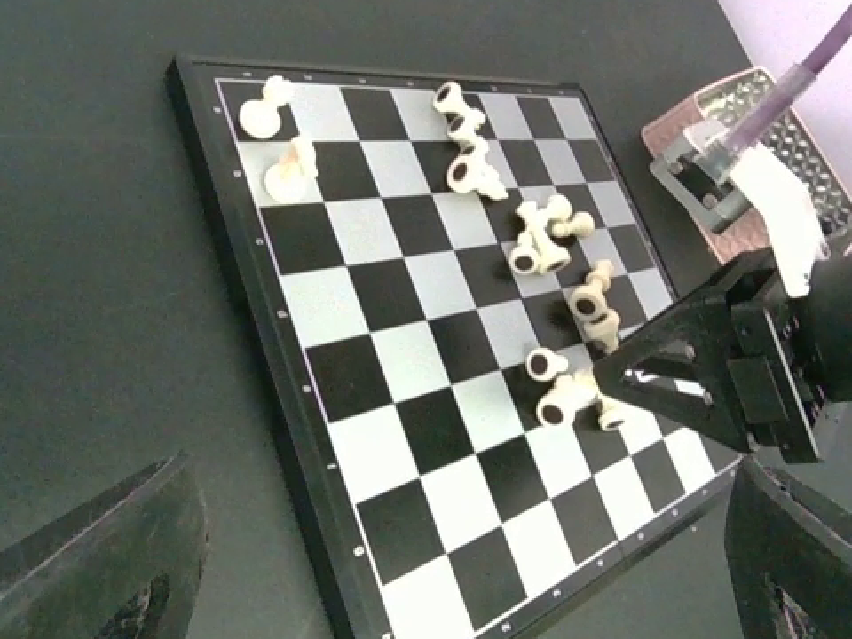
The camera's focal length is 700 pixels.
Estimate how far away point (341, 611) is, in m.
0.248
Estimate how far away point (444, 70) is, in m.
0.427
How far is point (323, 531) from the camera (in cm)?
25.3
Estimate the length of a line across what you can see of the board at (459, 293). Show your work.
True size ≈ 27.3 cm
Edge pixels: (393, 75), (556, 614)
Apparent size = √((556 − 393)² + (614 − 75)²) = 563 px
